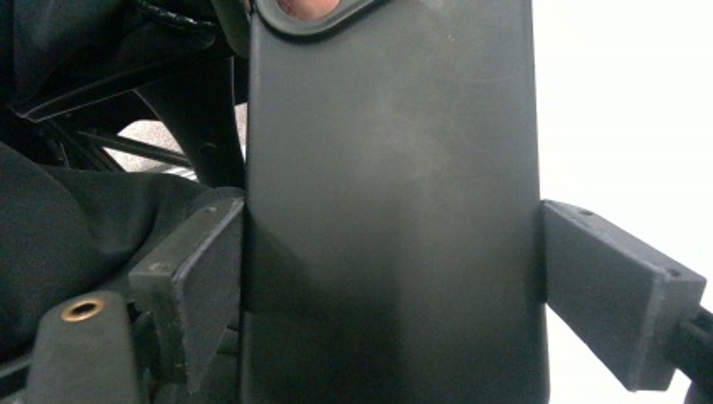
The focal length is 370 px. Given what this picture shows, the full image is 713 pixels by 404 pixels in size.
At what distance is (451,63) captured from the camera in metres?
0.083

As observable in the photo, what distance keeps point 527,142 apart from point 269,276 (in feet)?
0.215

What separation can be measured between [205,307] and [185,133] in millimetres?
400

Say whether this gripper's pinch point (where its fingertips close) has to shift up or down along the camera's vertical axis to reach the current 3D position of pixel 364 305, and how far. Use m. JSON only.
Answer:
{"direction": "down", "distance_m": 0.017}

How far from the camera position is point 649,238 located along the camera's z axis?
0.214 metres

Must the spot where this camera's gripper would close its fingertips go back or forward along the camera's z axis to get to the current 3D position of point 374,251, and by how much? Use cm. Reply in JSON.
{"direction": "back", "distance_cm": 3.0}

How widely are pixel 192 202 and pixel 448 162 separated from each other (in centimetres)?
28.7

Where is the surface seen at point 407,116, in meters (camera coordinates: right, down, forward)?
(0.012, -0.019, 0.083)

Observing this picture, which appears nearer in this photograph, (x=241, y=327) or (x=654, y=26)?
(x=241, y=327)

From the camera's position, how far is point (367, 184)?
0.083 meters

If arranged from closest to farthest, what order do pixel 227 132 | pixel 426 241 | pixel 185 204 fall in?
pixel 426 241
pixel 185 204
pixel 227 132

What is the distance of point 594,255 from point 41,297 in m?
0.310

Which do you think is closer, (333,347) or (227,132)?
(333,347)

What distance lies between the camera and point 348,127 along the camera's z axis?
0.084m

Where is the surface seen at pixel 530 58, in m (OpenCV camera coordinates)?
(0.040, -0.033, 0.083)

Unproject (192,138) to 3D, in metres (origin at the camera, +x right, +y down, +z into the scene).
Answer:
(-0.190, -0.073, 0.423)

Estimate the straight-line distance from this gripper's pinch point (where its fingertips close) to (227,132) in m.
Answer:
0.363

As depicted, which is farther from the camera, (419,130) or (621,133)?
(621,133)

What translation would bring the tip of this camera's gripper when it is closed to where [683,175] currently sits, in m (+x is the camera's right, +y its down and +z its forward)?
(0.203, -0.023, 0.123)

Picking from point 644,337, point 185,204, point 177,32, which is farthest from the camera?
point 185,204

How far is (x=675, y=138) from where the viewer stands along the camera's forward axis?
254mm

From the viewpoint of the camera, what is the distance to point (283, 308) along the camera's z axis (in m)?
0.084

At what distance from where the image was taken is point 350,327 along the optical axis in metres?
0.082

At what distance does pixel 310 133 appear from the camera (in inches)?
3.33

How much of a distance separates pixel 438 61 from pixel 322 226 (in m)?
0.046

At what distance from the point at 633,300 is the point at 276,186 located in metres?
0.073

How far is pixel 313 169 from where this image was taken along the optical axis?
3.31 inches
